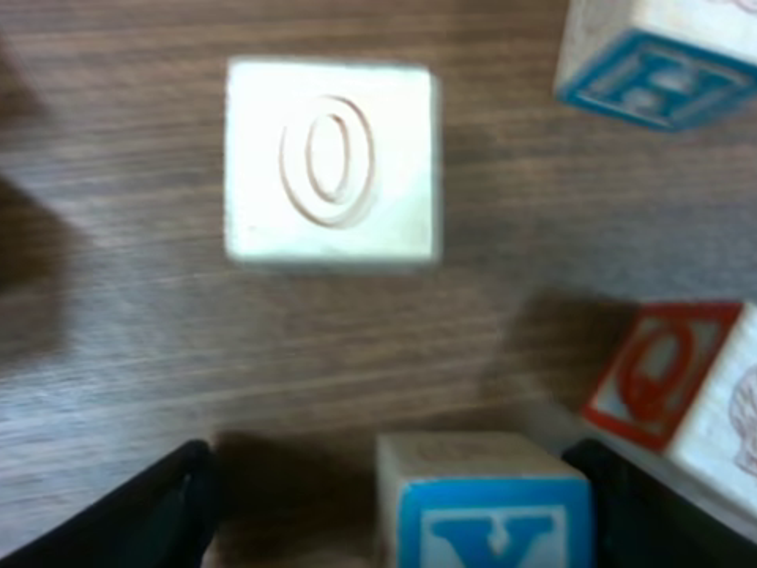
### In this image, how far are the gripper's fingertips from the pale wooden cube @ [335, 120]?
62 millimeters

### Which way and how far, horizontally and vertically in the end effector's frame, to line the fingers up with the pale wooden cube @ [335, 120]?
left: 9 millimeters / up: 60 millimeters

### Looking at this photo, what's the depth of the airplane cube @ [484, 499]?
78 millimeters

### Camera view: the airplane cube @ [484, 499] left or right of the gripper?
right

